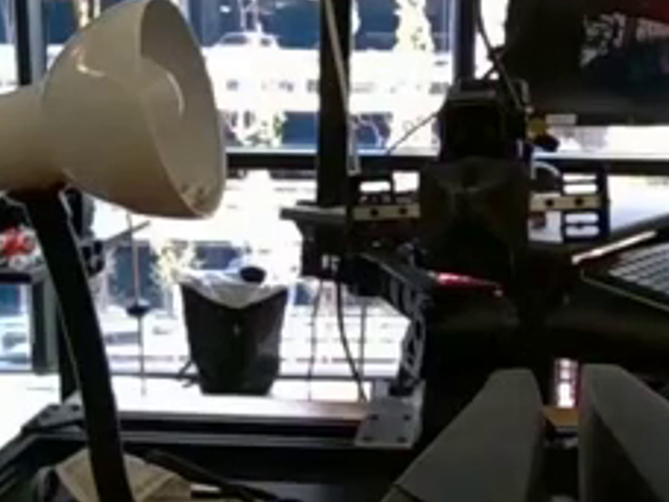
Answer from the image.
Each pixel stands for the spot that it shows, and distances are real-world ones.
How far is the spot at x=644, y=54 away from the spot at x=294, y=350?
2.49 m
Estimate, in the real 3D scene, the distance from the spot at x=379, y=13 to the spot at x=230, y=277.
1.12 m
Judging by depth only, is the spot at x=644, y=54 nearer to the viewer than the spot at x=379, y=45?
yes
